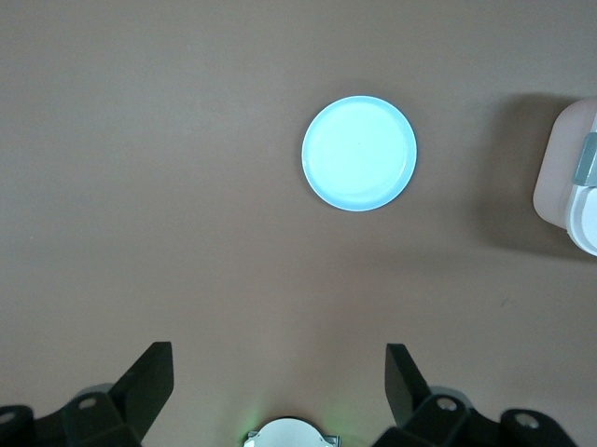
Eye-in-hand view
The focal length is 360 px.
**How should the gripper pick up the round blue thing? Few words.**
Grip gently by its rim

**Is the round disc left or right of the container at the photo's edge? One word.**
Left

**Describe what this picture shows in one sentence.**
A top-down view of a plain greyish-beige surface with a pale blue round disc, a partly visible white container with a clip, and black gripper fingers at the bottom.

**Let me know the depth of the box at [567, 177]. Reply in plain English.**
Around 0.493 metres.

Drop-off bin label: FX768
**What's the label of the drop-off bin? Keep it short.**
FX768

